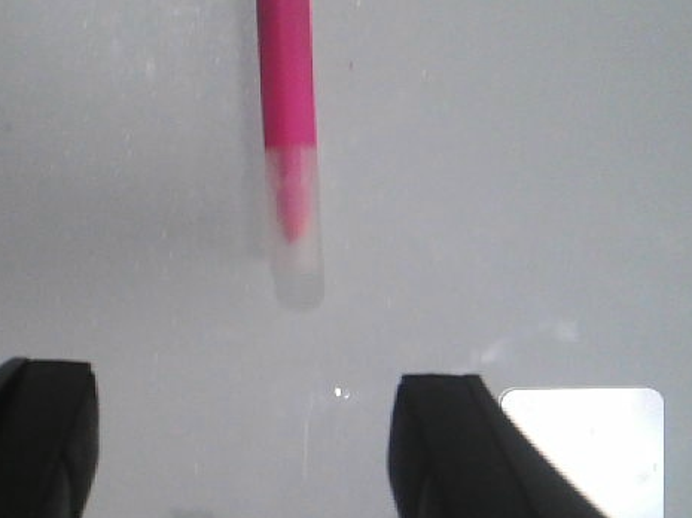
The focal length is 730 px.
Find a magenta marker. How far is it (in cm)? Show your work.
Pixel: (284, 20)
Edge pixels: (262, 116), (314, 114)
Apparent size = sqrt((314 - 262)^2 + (116 - 114)^2) = 52 px
True size: about 1.6 cm
Depth = focal length * true size / apparent size = 730 * 1.6 / 52 = 22.5 cm
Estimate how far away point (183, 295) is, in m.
0.22
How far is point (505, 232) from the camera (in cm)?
21.9
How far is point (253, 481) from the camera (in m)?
0.22
